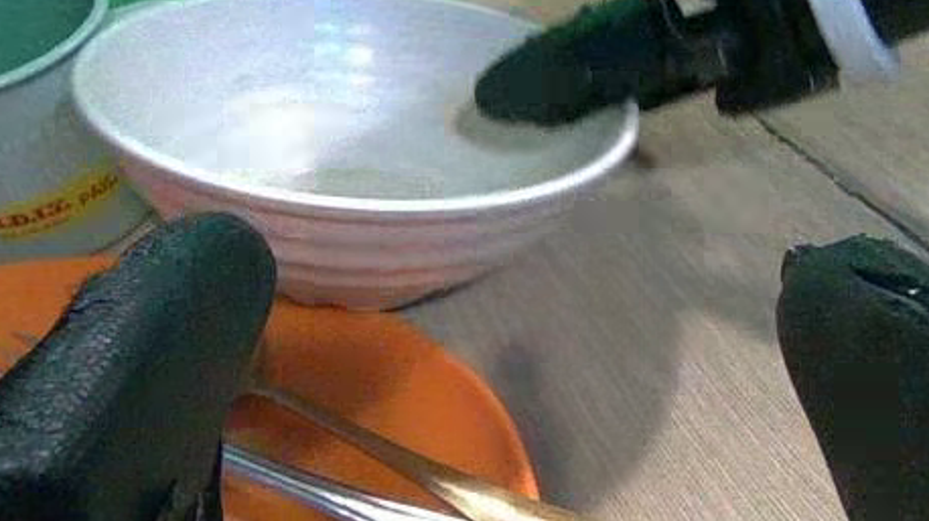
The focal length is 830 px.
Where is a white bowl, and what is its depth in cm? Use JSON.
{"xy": [307, 110], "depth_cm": 31.1}
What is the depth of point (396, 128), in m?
0.31
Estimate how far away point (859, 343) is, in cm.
8.3
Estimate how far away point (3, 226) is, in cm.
28.0
